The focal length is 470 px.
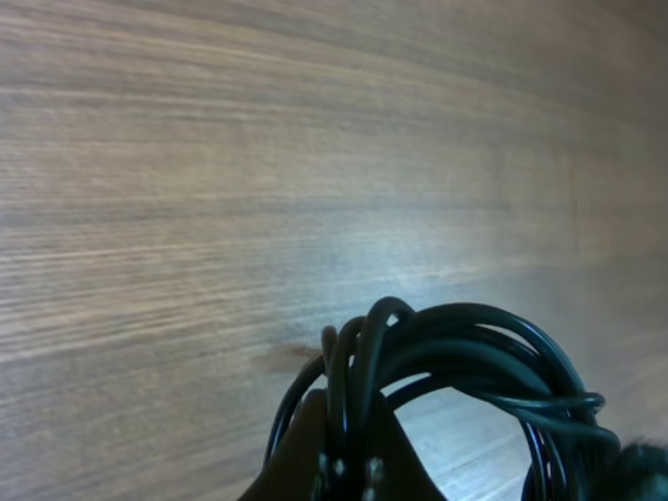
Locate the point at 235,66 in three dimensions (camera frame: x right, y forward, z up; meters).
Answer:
(-0.052, 0.246, 0.097)

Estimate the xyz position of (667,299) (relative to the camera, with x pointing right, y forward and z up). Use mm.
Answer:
(365, 491, -54)

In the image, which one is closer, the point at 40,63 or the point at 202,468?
the point at 40,63

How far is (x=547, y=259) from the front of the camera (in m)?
0.38

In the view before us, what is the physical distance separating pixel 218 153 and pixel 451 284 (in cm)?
17.6

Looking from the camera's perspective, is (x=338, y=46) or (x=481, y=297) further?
(x=481, y=297)

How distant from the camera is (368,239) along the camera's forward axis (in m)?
0.28

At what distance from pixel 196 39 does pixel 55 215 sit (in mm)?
111

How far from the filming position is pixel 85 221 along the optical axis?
0.666 ft

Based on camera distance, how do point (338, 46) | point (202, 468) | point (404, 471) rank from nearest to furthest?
point (404, 471)
point (202, 468)
point (338, 46)

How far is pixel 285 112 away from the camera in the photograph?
26.0 cm

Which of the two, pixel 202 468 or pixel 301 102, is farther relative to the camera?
pixel 301 102

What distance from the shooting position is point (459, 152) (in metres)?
0.33

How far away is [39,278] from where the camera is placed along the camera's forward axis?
192 mm

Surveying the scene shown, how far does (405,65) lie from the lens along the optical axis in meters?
0.31

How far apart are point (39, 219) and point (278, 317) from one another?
117mm

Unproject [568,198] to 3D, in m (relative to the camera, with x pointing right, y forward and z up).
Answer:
(0.208, 0.404, 0.046)

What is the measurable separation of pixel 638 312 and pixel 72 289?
492 mm

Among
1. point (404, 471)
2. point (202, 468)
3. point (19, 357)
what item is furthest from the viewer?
point (202, 468)

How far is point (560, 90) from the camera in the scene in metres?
0.41

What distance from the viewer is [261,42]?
0.26m

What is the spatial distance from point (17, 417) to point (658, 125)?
2.086 ft

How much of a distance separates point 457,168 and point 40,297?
10.29 inches
